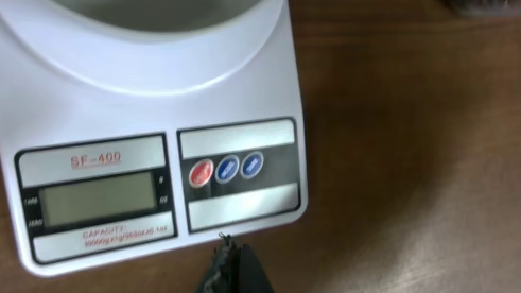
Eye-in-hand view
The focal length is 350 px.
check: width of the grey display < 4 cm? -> yes
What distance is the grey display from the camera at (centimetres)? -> 16.8
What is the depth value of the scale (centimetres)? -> 17.1
